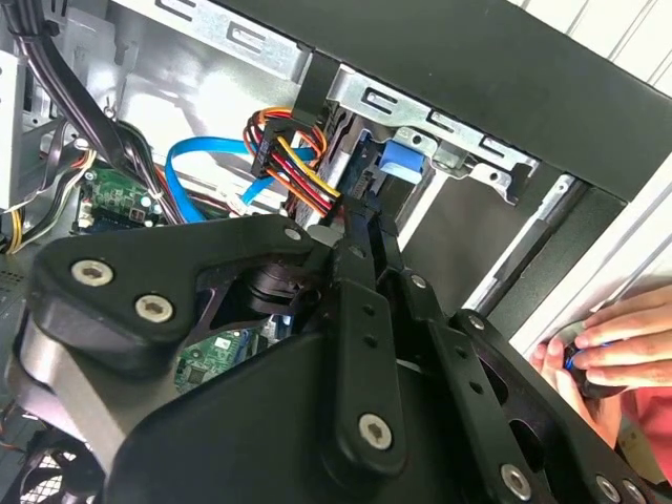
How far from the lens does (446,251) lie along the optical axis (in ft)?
0.88

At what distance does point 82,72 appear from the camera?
23.3 centimetres

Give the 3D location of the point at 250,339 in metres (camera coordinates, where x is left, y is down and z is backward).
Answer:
(0.075, 0.080, -0.374)

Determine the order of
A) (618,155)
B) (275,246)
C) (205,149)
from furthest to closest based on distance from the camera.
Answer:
(205,149)
(618,155)
(275,246)

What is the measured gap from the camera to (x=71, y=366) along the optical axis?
0.07 meters

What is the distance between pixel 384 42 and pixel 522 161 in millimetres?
67

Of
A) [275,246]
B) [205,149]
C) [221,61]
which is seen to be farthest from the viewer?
[221,61]

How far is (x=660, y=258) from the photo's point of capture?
38.9 cm

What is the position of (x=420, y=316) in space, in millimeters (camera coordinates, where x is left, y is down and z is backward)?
(-23, 17, -109)

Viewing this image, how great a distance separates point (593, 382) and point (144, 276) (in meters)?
0.44

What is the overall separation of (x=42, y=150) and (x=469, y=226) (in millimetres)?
251

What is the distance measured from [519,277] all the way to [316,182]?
9.4cm

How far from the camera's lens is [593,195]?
0.515 feet

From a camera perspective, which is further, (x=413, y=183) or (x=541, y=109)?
(x=413, y=183)

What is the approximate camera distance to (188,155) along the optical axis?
0.32 metres

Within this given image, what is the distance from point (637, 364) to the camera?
0.37 meters

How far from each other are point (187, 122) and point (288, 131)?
0.578ft

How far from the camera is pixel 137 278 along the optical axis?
0.238 feet

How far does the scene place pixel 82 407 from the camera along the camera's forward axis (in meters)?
0.07

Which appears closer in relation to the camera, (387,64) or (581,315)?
(387,64)

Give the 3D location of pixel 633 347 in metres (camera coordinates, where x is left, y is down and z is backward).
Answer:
(-0.268, 0.087, -0.368)

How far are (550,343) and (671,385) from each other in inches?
3.95

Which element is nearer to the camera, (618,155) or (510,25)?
(510,25)
